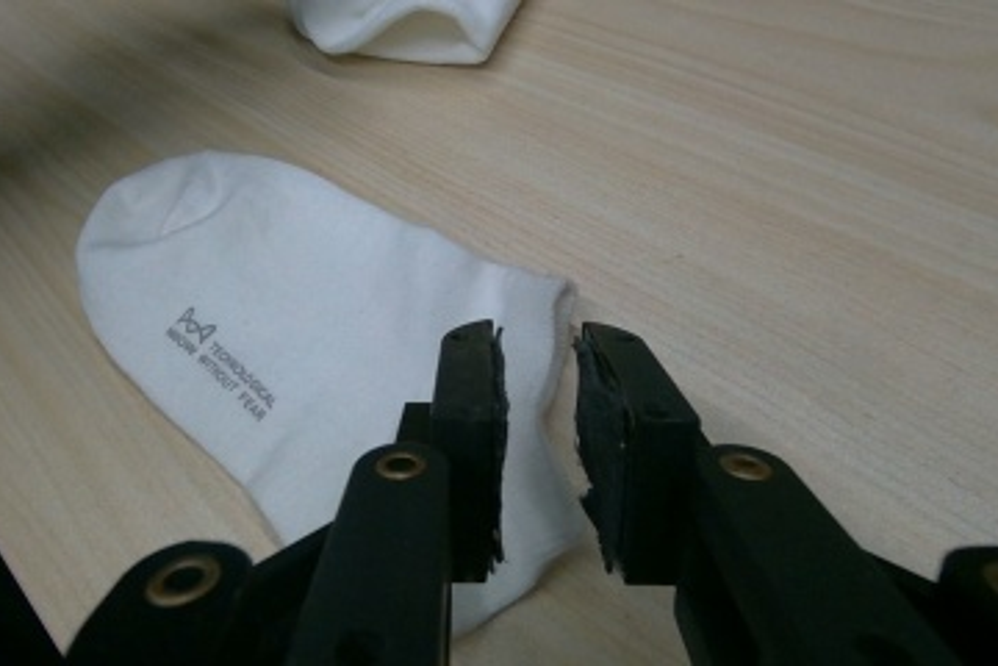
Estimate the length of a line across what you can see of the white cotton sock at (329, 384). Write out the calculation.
Real size ≈ 8.3 cm
Edges: (263, 513), (412, 224)
Size in pixels = √((412 - 263)² + (513 - 224)²) = 325 px
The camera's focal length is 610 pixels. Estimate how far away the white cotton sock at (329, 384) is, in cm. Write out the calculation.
Depth = focal length · real size / size in pixels = 610 · 8.3 / 325 = 15.6 cm
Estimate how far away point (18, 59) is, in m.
0.265
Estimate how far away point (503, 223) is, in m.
0.168
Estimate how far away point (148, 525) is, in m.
0.146
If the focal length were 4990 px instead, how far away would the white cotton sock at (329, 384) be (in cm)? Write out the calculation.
Depth = focal length · real size / size in pixels = 4990 · 8.3 / 325 = 127.4 cm
